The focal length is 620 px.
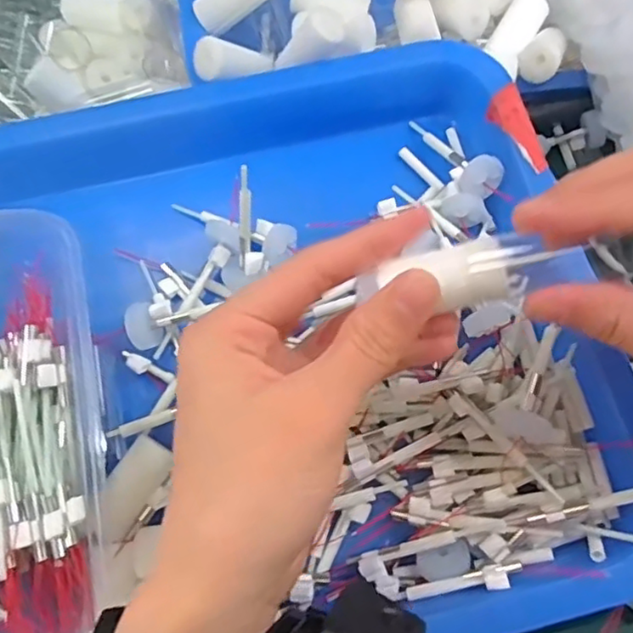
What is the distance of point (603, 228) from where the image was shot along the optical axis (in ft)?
0.563

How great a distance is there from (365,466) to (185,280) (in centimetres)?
12.3

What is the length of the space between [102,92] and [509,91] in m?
0.215

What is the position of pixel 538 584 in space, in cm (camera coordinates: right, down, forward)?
(8.2, 9.9, 22.2)

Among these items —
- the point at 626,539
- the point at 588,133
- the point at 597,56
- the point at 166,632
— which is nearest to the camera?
the point at 166,632

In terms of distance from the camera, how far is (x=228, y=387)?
181 mm

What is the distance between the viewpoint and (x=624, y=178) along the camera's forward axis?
17.2 centimetres

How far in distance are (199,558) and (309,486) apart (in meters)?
0.034

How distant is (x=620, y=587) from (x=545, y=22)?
29.1 centimetres

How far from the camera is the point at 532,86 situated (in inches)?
12.47

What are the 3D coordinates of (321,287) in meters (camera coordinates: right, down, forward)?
(0.002, -0.009, 0.198)

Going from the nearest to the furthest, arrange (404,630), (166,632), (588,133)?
(166,632) → (404,630) → (588,133)

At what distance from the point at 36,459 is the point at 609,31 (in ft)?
1.050

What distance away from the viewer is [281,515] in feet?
0.545

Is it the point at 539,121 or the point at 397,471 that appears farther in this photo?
the point at 539,121

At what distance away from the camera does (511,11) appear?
32.9cm

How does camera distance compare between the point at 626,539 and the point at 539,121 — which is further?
the point at 539,121

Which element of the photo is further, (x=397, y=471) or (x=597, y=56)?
(x=597, y=56)

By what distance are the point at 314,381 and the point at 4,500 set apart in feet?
0.407

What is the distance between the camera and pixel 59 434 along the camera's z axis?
24.0 centimetres

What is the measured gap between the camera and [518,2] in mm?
328

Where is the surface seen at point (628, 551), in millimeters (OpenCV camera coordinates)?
(115, 87, 220)

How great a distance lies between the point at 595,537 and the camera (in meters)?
0.232
